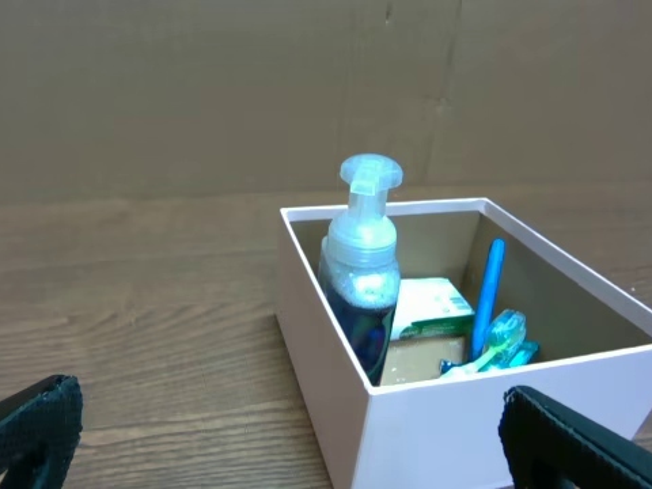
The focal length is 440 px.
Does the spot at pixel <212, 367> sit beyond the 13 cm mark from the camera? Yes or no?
yes

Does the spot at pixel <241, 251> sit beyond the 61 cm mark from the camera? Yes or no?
no

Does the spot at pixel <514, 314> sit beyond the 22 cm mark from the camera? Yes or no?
yes

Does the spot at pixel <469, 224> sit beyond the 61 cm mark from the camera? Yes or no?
no

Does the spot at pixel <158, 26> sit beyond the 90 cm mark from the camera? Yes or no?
no

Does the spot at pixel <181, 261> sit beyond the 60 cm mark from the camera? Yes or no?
no

